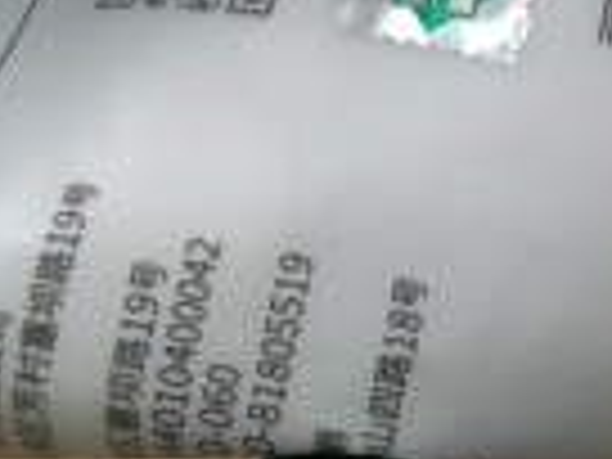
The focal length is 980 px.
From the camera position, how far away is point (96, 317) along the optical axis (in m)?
0.063

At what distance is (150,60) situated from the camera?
6.7 cm

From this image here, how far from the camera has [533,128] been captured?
2.41 inches

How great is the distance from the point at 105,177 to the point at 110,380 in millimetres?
12

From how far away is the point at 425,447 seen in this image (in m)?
0.063

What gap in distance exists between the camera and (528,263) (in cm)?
6.0

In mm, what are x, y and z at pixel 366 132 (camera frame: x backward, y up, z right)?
(-63, 6, 4)

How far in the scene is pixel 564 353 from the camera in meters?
0.061

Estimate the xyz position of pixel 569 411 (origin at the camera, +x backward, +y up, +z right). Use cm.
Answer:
(-6.2, -1.2, 1.7)

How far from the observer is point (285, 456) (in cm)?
6.5

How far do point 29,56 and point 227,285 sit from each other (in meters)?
0.021

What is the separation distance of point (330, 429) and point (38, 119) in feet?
0.089

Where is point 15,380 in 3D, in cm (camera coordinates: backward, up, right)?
(-6.5, -0.9, -1.7)

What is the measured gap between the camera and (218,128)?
0.065 meters

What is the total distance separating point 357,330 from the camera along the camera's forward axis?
2.43 inches
